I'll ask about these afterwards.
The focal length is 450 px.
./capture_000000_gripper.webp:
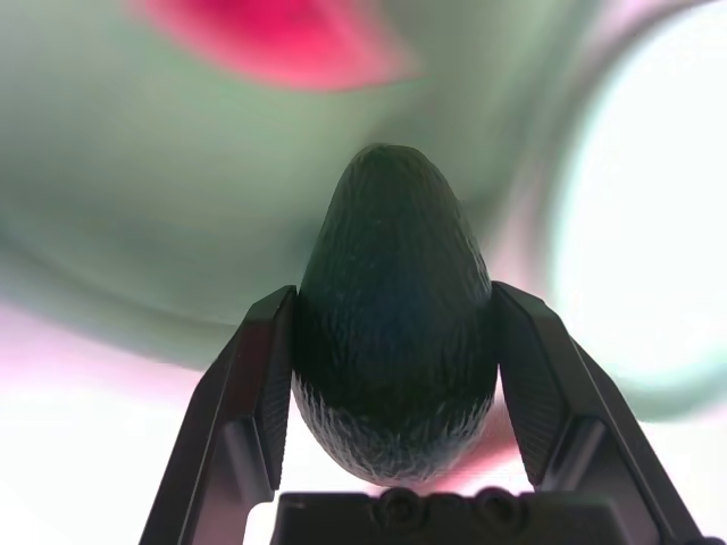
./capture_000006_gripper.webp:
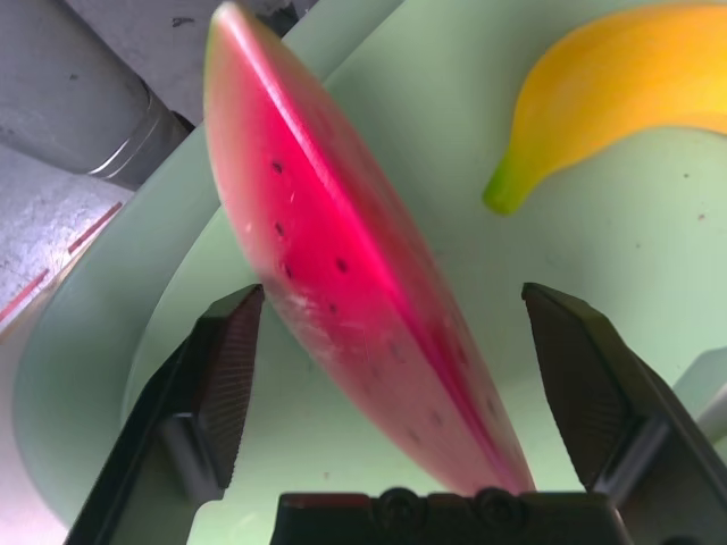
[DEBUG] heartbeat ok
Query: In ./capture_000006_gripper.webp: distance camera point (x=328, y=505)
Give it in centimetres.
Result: 6.2
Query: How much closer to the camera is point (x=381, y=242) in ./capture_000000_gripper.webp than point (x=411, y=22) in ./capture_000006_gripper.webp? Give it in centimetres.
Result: 3.5
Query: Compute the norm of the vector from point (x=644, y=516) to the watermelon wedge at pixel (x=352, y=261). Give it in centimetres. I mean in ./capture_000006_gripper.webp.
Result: 7.5
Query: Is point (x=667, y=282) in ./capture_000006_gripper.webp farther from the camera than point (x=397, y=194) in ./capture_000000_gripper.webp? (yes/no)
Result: Yes
